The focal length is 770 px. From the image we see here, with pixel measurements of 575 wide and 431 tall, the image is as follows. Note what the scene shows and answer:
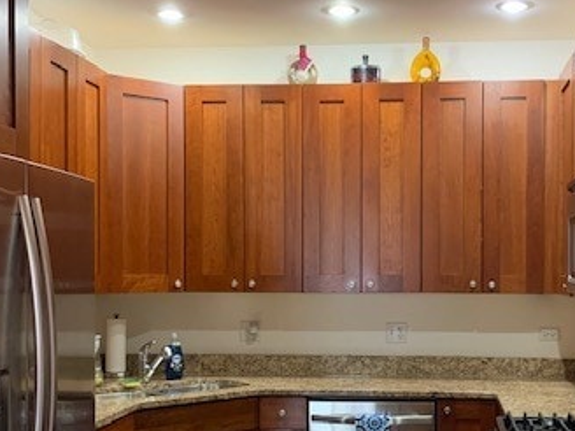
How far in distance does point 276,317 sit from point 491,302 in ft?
3.78

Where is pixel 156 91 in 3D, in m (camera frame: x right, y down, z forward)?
(-0.63, -0.59, 3.91)

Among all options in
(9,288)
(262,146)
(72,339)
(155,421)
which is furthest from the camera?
(262,146)

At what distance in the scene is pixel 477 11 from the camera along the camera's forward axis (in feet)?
11.6

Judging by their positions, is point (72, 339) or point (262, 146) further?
point (262, 146)

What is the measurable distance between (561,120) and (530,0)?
559 millimetres

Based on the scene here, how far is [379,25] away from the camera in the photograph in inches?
149

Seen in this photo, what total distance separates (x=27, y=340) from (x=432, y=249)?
2.28 meters

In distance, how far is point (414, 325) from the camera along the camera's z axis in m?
4.00

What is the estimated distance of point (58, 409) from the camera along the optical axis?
2.03 meters

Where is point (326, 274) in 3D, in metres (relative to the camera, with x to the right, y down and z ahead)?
(0.20, 0.29, 3.79)

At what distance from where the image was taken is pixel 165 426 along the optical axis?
3301mm

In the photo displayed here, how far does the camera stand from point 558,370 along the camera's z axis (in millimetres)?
3812

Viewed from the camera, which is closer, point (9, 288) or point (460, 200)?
point (9, 288)

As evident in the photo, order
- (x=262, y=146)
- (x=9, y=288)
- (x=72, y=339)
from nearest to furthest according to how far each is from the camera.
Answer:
(x=9, y=288) → (x=72, y=339) → (x=262, y=146)

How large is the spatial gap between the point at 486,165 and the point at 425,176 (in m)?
0.30

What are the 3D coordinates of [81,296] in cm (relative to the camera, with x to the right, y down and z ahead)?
(-57, 23, 222)

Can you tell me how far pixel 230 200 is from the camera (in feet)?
12.8

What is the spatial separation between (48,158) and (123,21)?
1027mm

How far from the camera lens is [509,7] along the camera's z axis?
137 inches

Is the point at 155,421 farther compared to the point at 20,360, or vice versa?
the point at 155,421

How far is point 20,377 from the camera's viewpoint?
1.81m

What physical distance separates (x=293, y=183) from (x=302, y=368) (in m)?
0.99
